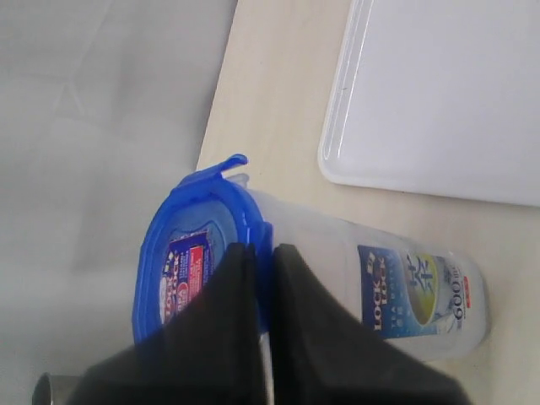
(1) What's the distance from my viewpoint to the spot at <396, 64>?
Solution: 33.7 centimetres
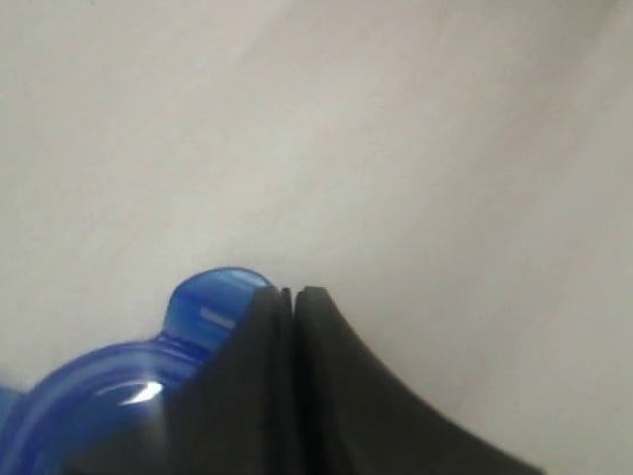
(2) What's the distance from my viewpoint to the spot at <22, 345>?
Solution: 14.6 centimetres
